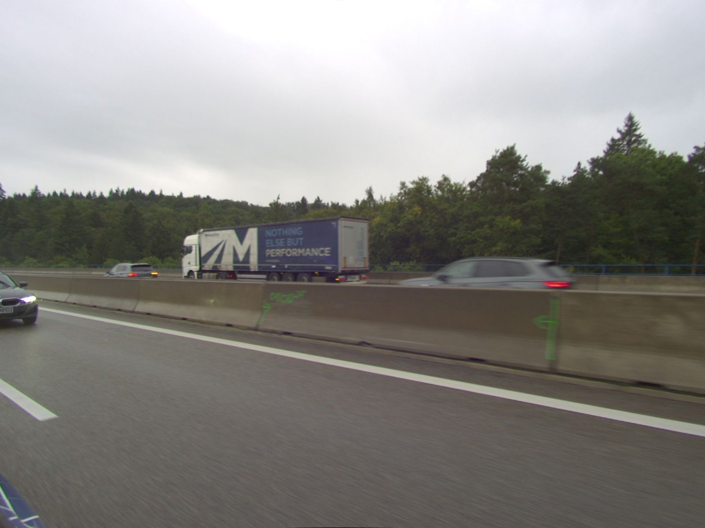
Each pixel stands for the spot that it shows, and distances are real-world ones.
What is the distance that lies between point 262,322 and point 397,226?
15.9 metres

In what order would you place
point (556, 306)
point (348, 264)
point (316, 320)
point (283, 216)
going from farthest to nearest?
point (283, 216) → point (348, 264) → point (316, 320) → point (556, 306)

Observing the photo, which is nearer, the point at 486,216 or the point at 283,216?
the point at 486,216

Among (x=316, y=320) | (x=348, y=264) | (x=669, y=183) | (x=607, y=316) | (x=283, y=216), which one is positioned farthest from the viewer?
(x=283, y=216)

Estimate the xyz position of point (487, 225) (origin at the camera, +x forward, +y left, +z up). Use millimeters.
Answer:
(41620, -12648, 3535)

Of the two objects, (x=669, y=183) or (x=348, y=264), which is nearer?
(x=348, y=264)

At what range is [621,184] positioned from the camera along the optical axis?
1420 inches

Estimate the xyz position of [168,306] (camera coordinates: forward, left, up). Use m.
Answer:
(12.04, 5.10, -1.14)

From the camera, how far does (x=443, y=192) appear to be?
150 feet

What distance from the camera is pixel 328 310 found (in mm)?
8252

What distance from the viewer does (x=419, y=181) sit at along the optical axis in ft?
144

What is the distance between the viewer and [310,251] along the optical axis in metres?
25.0

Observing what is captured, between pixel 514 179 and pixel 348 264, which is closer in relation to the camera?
pixel 348 264

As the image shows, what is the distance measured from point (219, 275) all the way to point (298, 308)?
2483 centimetres

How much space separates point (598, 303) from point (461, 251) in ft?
130

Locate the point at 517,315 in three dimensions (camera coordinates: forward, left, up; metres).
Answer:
(5.96, -2.22, -0.68)

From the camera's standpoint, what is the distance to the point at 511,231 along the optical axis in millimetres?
34369

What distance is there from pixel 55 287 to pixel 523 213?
32.4 m

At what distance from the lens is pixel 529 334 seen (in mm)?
5848

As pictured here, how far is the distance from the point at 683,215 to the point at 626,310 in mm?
45525

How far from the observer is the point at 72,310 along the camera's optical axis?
1585cm

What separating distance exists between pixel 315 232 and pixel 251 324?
1551 centimetres

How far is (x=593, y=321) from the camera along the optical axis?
534 cm
